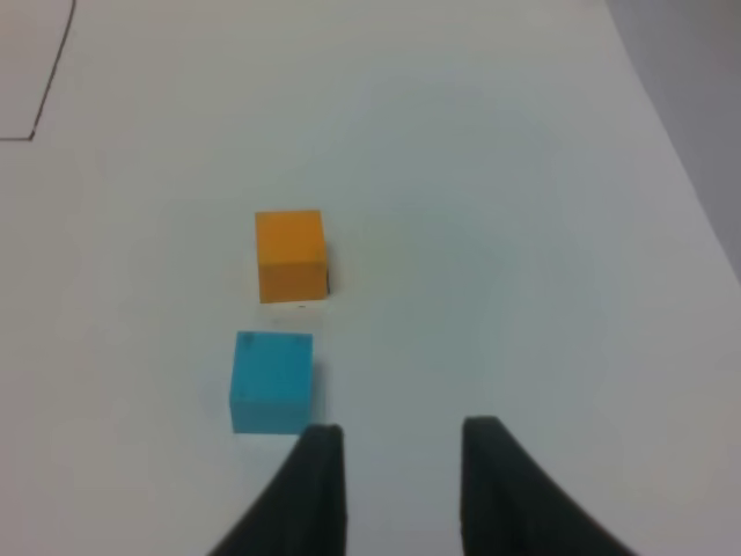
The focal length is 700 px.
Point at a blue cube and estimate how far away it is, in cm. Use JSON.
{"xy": [272, 380], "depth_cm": 35.7}
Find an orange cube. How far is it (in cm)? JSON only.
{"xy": [290, 253], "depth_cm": 40.5}
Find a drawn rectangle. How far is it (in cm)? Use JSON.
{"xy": [35, 115], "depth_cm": 51.8}
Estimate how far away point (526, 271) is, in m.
0.461
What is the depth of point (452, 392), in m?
0.399
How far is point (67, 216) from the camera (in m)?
0.462
